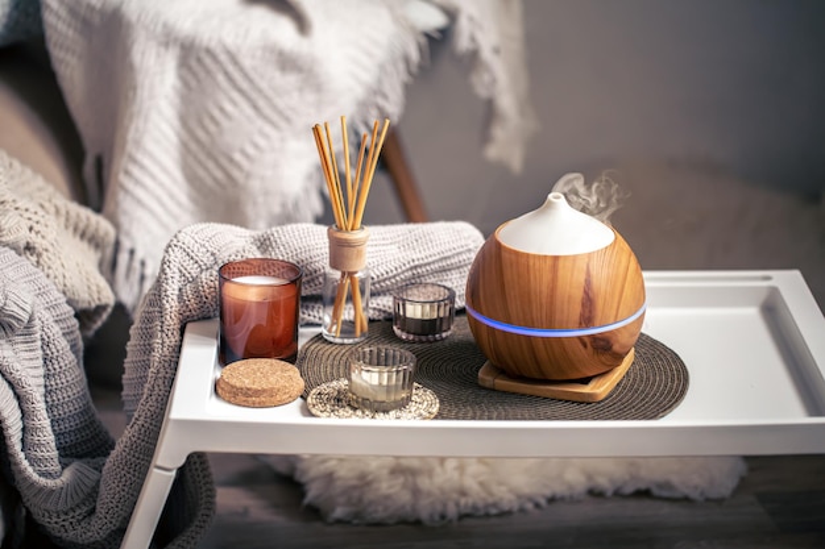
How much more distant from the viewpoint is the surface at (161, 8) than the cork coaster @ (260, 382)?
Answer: 0.67 m
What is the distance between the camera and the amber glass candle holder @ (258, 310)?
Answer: 1.60 m
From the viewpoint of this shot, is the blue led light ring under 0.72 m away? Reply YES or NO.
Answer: NO
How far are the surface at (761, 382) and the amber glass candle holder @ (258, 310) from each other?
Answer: 0.49 m
